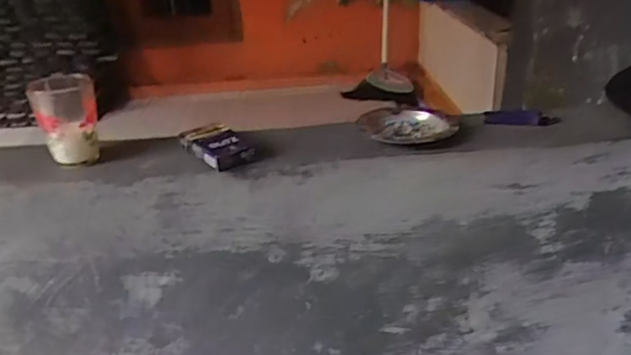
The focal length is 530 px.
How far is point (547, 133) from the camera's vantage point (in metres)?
0.609

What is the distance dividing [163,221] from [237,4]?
1909 millimetres

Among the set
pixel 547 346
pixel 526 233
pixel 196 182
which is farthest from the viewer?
pixel 547 346

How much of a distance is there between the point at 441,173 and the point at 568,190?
0.503 ft

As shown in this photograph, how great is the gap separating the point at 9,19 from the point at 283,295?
5.648 feet

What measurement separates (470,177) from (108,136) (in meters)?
1.973

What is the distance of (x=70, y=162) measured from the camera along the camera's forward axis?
595mm

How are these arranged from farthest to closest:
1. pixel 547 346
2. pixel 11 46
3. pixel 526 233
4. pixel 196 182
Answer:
1. pixel 11 46
2. pixel 547 346
3. pixel 526 233
4. pixel 196 182

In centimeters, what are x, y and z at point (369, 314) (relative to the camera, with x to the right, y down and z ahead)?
(7.1, 17.8, 68.1)

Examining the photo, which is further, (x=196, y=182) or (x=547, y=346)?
(x=547, y=346)

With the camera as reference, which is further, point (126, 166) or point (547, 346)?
point (547, 346)

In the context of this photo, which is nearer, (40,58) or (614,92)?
(614,92)

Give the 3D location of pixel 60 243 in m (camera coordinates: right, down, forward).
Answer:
(-0.296, 0.077, 0.610)

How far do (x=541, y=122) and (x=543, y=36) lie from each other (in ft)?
1.888

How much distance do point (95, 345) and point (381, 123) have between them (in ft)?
1.524

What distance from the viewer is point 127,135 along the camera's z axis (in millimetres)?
2261

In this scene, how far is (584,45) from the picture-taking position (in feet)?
3.404

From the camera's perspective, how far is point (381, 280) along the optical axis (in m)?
0.656

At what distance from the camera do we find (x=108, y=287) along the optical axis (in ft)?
2.115

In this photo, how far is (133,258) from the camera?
624 mm

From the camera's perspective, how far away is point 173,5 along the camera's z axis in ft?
8.264

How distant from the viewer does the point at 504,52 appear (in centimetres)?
129.8

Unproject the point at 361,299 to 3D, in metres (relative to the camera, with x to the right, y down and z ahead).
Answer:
(0.059, 0.154, 0.667)
